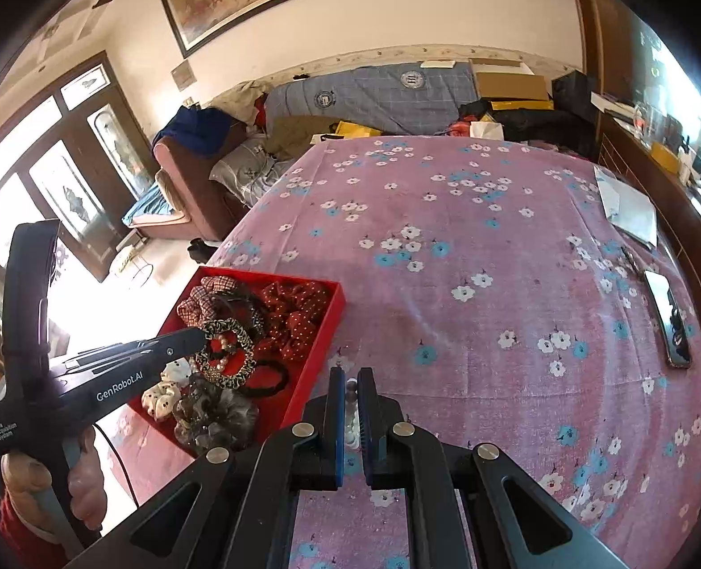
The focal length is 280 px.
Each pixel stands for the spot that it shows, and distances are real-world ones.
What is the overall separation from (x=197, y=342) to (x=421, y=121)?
1578 millimetres

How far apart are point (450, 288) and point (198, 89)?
2.94 m

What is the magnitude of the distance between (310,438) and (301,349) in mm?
200

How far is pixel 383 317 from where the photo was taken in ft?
0.99

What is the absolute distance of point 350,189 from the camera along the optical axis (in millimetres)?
493

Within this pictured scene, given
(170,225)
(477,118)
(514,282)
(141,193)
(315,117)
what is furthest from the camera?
(141,193)

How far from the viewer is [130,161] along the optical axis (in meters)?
2.36

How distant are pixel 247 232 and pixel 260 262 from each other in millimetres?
95

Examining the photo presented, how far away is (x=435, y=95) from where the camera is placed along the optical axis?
1200 millimetres

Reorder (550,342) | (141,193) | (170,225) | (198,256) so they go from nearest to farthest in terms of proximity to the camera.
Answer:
(550,342) → (198,256) → (170,225) → (141,193)

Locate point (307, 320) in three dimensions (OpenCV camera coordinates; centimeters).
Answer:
(-4.5, 3.8, 28.1)

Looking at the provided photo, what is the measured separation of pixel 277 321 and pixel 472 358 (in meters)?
0.21

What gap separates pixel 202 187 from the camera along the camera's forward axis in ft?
5.13

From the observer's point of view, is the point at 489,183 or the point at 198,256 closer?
the point at 489,183

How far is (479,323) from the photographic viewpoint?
27.1 cm

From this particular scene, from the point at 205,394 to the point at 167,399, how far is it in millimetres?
77

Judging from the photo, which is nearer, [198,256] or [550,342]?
[550,342]

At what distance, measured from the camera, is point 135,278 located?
79.81 inches

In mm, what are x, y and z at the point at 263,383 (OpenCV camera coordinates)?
(-94, 106, 271)

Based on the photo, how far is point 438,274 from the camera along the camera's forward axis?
32.5 centimetres

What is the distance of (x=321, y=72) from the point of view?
1510mm

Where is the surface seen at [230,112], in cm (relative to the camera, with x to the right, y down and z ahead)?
(-81.9, -121.7, 150.5)

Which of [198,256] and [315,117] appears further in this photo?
[198,256]
